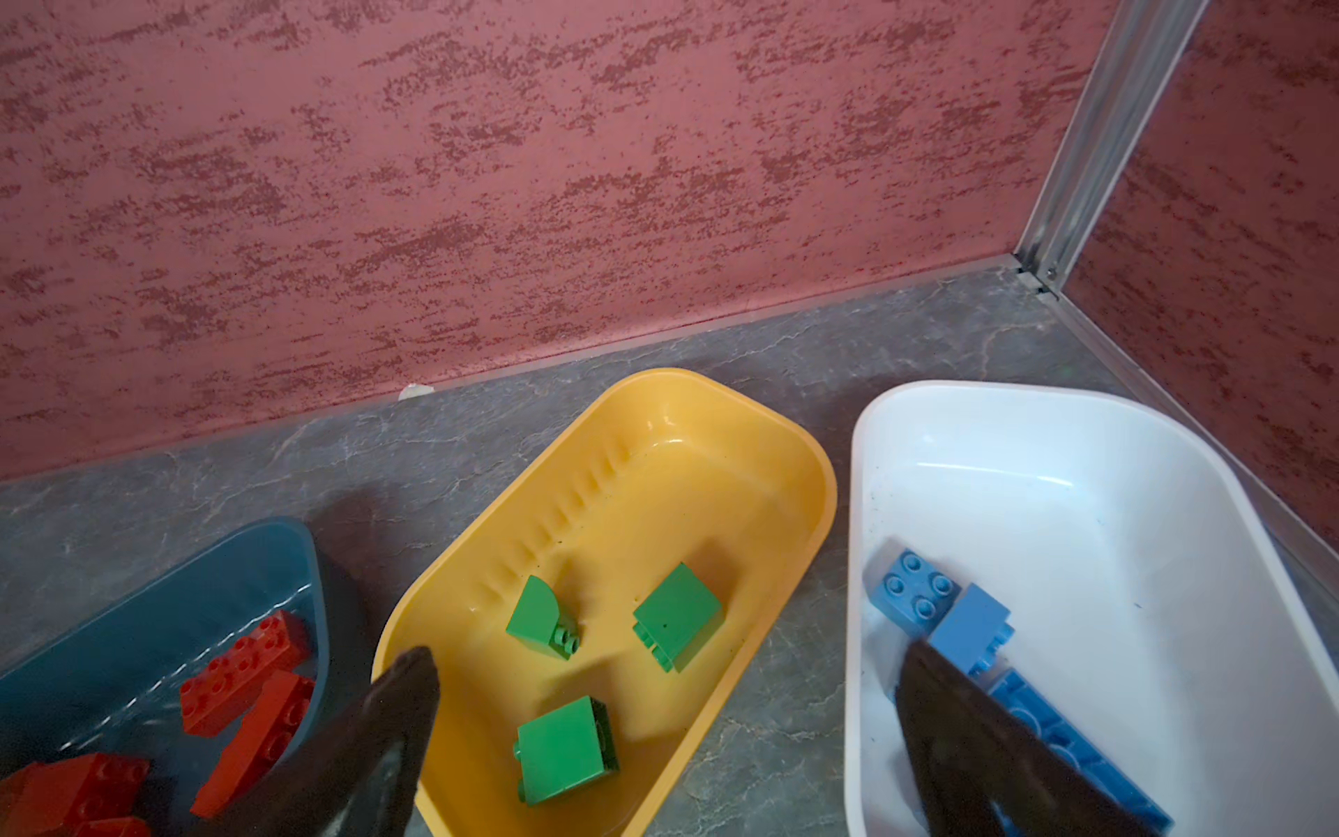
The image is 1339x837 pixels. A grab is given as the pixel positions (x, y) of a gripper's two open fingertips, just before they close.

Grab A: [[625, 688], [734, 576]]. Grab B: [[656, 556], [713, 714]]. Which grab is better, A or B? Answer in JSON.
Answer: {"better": "A", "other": "blocked"}

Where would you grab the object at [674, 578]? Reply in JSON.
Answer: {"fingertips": [[646, 696], [715, 568]]}

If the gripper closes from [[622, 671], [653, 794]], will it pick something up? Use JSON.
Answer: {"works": false, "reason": "slips"}

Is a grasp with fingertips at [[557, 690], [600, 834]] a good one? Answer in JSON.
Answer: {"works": true}

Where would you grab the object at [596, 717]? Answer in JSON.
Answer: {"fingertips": [[562, 699], [583, 827]]}

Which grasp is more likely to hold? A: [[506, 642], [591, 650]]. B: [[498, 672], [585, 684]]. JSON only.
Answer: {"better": "A", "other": "slips"}

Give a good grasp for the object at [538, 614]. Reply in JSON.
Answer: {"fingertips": [[519, 673], [582, 594]]}

